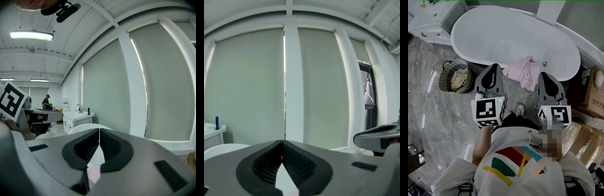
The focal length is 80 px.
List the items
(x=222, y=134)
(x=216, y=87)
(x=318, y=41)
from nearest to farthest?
(x=222, y=134) → (x=216, y=87) → (x=318, y=41)

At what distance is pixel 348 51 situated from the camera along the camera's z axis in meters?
1.205

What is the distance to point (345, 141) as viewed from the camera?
1151 millimetres

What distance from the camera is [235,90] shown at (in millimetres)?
895

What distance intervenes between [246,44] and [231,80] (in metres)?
0.733

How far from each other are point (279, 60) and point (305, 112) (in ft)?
2.784

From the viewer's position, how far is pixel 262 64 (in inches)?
40.47

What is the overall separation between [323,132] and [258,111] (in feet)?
3.151

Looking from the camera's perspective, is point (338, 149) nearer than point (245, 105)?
No

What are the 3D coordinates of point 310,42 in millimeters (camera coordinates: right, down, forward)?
(182, -945, 1247)

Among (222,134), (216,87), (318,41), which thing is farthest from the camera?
(318,41)

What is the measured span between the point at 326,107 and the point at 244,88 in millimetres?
1209

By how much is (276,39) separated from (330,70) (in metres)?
1.008

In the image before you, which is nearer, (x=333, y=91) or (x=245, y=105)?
(x=245, y=105)

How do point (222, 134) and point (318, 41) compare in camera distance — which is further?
point (318, 41)

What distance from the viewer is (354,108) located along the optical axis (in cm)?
114.6

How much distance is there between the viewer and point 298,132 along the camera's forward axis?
0.878m

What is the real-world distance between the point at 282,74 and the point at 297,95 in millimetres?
393

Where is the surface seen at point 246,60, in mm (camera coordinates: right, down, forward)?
(-845, -622, 985)

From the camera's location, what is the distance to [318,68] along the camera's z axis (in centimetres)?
120.2

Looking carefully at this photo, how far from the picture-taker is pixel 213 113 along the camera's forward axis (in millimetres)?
753

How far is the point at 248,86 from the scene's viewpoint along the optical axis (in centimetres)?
94.3

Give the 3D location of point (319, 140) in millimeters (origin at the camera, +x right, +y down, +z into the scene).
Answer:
(267, 595, 1066)
